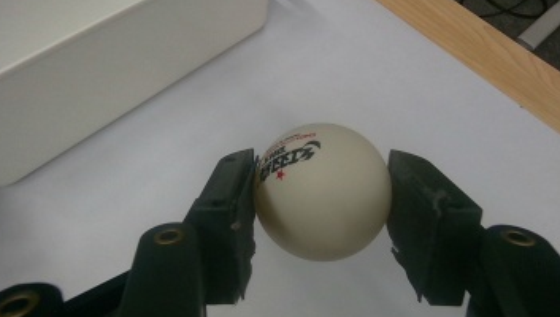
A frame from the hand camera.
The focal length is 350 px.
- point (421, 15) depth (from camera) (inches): 15
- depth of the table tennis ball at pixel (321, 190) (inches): 3
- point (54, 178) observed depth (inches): 10
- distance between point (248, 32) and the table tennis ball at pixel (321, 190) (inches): 11
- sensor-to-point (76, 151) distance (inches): 11
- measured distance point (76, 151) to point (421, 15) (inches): 15
